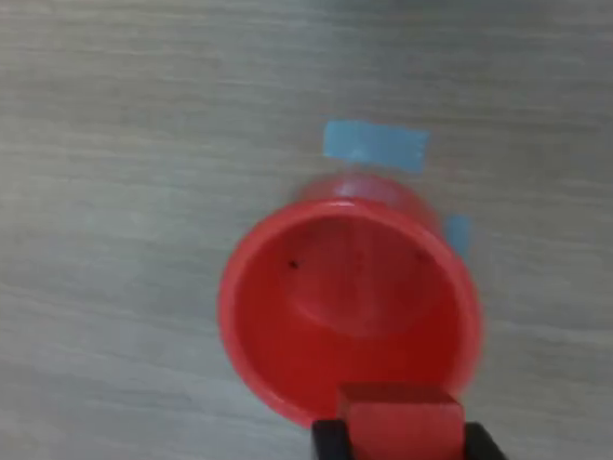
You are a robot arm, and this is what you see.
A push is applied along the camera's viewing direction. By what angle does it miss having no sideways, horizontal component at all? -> 21 deg.
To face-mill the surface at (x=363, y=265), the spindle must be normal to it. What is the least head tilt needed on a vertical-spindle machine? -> 7 deg.
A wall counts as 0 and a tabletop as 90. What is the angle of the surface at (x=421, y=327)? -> 8 deg.
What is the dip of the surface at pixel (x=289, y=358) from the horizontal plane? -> 89 deg.
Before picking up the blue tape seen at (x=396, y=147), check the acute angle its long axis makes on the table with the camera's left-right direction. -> 9 deg.
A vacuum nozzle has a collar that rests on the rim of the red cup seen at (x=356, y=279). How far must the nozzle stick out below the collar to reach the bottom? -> 0.065 m.
